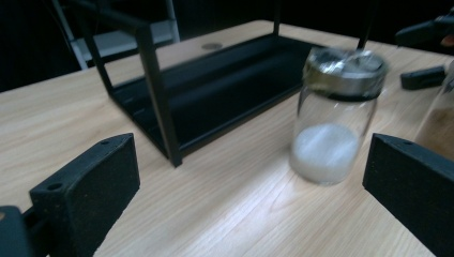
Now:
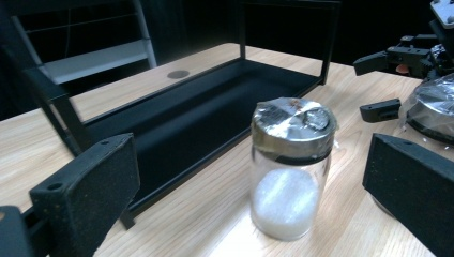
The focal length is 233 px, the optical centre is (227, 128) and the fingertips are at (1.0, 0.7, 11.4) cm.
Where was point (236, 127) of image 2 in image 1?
[272, 91]
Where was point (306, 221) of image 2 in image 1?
[346, 166]
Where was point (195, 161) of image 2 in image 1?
[234, 117]
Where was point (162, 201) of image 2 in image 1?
[205, 148]
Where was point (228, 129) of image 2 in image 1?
[264, 92]
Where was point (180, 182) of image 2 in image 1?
[221, 133]
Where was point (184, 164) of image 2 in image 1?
[224, 119]
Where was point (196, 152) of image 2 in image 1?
[234, 110]
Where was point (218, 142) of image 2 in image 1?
[255, 103]
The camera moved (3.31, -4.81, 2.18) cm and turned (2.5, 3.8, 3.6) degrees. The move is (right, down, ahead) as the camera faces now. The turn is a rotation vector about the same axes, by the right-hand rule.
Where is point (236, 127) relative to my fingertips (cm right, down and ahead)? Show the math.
Match in image 1: (272, 91)
Lens distortion: small
Without the rotation = (272, 91) rotated by (-2.5, -3.8, -3.6) degrees = (254, 99)
Parallax in y = 99 − 127 = -28 px
Pixels from centre = 99 − 128 = -29 px
Depth = (focal length × move down − pixels from centre × move ahead) / parallax = (233 × (-4.81) − (-29) × 2.18) / (-28) = (-1120.73 − (-63.22)) / (-28) = -1057.51 / (-28) = 37.8 cm
Right of the camera = (x − centre x) × depth / focal length = (236 − 227) × 37.8 / 233 = 1.5 cm
Down from the camera = (y − centre y) × depth / focal length = (127 − 128) × 37.8 / 233 = -0.2 cm
From the fingertips = (right, down, depth) − fingertips = (1.5, -0.2, 37.8) − (1.0, 0.7, 11.4) = (0.5, -0.9, 26.4) cm
Would the fingertips close on that exact spot? no
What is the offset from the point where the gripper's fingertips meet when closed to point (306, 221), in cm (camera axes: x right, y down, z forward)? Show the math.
Match in image 1: (346, 166)
Lens distortion: small
Without the rotation = (346, 166) rotated by (-2.5, -3.8, -3.6) degrees = (330, 168)
Parallax in y = 168 − 221 = -53 px
Pixels from centre = 168 − 128 = 40 px
Depth = (focal length × move down − pixels from centre × move ahead) / parallax = (233 × (-4.81) − 40 × 2.18) / (-53) = (-1120.73 − 87.2) / (-53) = -1207.93 / (-53) = 22.8 cm
Right of the camera = (x − centre x) × depth / focal length = (306 − 227) × 22.8 / 233 = 7.7 cm
Down from the camera = (y − centre y) × depth / focal length = (221 − 128) × 22.8 / 233 = 9.1 cm
From the fingertips = (right, down, depth) − fingertips = (7.7, 9.1, 22.8) − (1.0, 0.7, 11.4) = (6.7, 8.4, 11.4) cm
Would the fingertips close on that exact spot? no
